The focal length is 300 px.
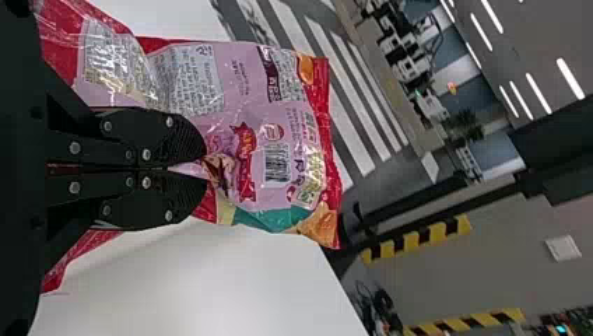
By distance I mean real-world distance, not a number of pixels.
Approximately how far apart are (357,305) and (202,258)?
184.4 cm

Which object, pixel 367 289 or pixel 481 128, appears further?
pixel 481 128

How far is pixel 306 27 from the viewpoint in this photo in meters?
3.912

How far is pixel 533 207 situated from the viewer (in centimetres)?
181.2

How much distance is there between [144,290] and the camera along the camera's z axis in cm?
31.5

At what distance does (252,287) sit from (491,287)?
6.796 ft

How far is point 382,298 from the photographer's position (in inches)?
86.04

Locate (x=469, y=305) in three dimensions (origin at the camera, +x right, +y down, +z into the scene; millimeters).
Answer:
(1120, 929, 2010)

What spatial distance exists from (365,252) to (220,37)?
2.064 metres

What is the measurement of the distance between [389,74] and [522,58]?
9.179 feet

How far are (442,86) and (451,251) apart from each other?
13.539 meters

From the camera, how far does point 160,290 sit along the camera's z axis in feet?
1.074

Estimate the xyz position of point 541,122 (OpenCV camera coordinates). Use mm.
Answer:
(957, -176, 1197)

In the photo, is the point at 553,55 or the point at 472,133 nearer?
the point at 553,55

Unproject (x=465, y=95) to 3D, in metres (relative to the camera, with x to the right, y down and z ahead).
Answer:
(7.226, -3.124, 13.331)

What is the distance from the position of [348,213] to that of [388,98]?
462.8cm

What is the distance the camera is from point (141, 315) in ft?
0.993

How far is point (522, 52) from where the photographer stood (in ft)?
20.841

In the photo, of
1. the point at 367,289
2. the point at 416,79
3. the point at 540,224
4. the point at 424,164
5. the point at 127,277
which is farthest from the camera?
the point at 416,79

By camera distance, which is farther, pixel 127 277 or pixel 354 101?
pixel 354 101

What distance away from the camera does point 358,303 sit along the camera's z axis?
2.007 m

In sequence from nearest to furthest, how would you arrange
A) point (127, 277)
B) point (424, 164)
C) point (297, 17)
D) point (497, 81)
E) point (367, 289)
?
point (127, 277), point (367, 289), point (297, 17), point (424, 164), point (497, 81)

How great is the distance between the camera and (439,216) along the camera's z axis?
4.255ft
